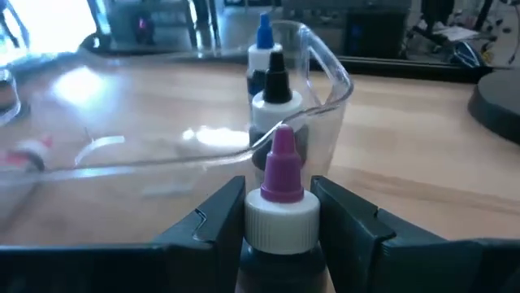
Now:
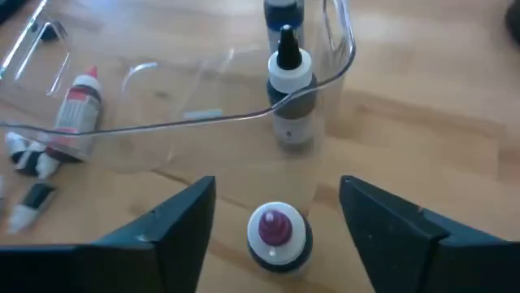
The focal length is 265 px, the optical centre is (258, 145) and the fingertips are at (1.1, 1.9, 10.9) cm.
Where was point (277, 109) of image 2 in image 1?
[260, 150]
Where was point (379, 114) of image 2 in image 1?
[375, 188]
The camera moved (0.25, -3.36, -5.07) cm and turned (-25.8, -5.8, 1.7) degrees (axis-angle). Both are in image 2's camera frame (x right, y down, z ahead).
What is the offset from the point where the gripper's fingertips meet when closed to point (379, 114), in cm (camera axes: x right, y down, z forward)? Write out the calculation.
Same point in image 1: (375, 188)
Lens distortion: small
With the camera's turn undone = (375, 188) rotated by (25.8, 5.8, -1.7) degrees = (413, 61)
Parallax in y = 61 - 114 = -53 px
Pixels from centre = 61 - 145 = -84 px
Depth = (focal length * move down - pixels from centre * move ahead) / parallax = (265 * (-3.36) - (-84) * (-5.07)) / (-53) = (-890.4 - 425.88) / (-53) = -1316.28 / (-53) = 24.8 cm
Right of the camera = (x - centre x) * depth / focal length = (379 - 258) * 24.8 / 265 = 11.3 cm
Down from the camera = (y - centre y) * depth / focal length = (114 - 145) * 24.8 / 265 = -2.9 cm
Offset = (right, down, depth) - fingertips = (11.3, -2.9, 24.8) - (1.1, 1.9, 10.9) = (10.2, -4.8, 13.9) cm
Between the fingers? no
